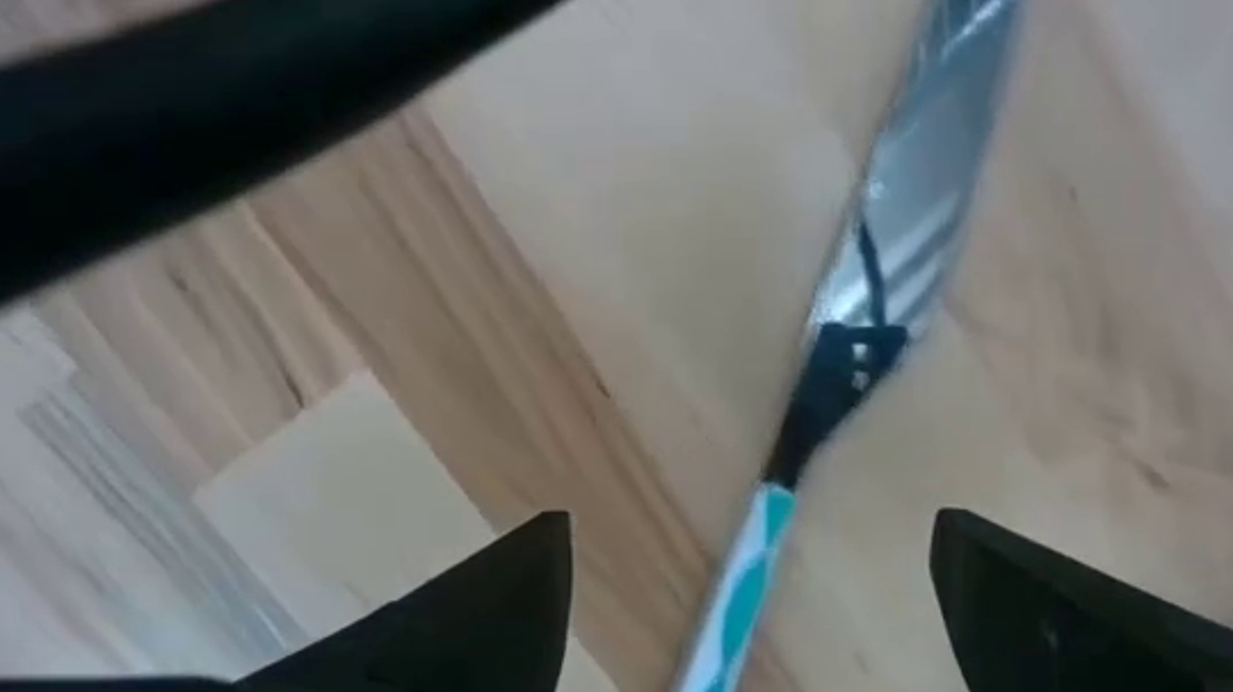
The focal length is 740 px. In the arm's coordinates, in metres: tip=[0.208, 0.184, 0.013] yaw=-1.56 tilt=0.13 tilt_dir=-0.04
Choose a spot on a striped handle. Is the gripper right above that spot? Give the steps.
Striped handle: at (722, 649)
Where the gripper would land: (751, 500)
Gap right in the image ≈ -0.005 m
Gap up in the image ≈ -0.030 m
Image right, in the arm's axes = (cos(yaw), sin(yaw)) = (cos(-1.56), sin(-1.56)) = (0.011, -1.000)
Image up, in the arm's axes = (-sin(yaw), cos(yaw)) = (1.000, 0.011)
Move = gap right × image right + gap up × image up = -0.005 × (0.011, -1.000) + (-0.030) × (1.000, 0.011) = (-0.030, 0.005) m
Target = tip + move = (0.208, 0.184) + (-0.030, 0.005) = (0.178, 0.189) m
Distance to move = √((-0.030)² + 0.005²) = 0.030 m
Lined up (within 0.02 m)? 0.030 ≥ 0.02, so no
